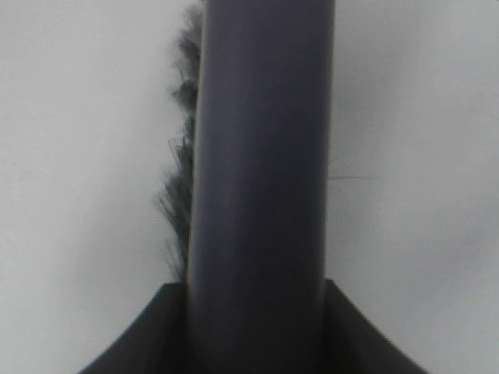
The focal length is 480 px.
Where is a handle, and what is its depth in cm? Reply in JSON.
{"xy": [259, 170], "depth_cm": 10.4}
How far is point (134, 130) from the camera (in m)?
0.18
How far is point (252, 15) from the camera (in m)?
0.11
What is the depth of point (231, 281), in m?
0.10
